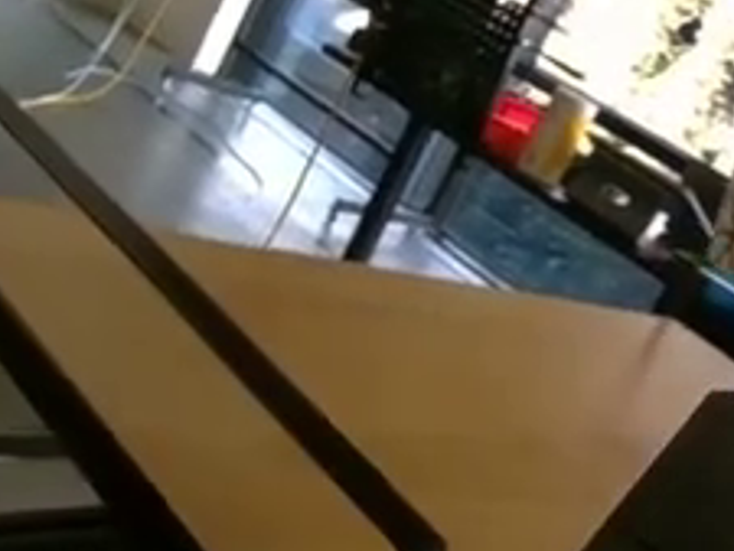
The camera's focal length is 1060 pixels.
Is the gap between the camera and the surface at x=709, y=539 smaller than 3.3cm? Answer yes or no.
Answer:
No.
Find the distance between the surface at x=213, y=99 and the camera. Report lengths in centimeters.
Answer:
Somewhere near 418.2cm.
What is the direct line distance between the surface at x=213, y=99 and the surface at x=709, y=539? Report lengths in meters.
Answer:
It's about 4.205m.
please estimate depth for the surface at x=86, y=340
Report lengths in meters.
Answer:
It's roughly 0.276m from the lens.
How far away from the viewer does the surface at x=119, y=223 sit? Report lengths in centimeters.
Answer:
26.0cm from the camera.
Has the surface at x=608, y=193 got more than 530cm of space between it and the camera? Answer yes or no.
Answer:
No.
